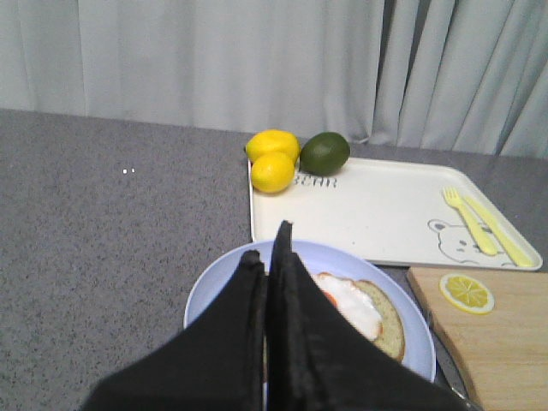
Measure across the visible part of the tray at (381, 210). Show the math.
Actual span ~ 37.8 cm
Edge pixels: (250, 200), (510, 223)
Span in the image = sqrt((510 - 250)**2 + (223 - 200)**2) = 261 px
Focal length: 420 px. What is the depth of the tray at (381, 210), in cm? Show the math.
Depth = focal length * actual span / span in the image = 420 * 37.8 / 261 = 60.8 cm
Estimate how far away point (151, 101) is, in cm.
74.1
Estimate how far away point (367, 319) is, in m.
0.390
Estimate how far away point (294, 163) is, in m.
0.635
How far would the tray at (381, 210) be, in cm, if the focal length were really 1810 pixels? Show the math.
Depth = focal length * actual span / span in the image = 1810 * 37.8 / 261 = 262.1 cm
